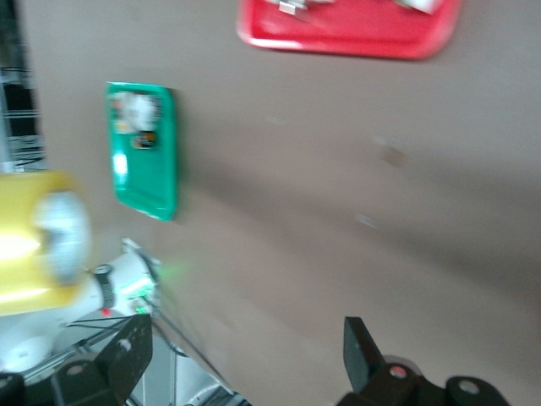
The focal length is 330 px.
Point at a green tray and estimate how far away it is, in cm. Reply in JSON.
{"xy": [144, 172], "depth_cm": 89.1}
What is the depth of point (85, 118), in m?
1.048
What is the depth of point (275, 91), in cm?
58.8
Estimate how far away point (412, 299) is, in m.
0.521
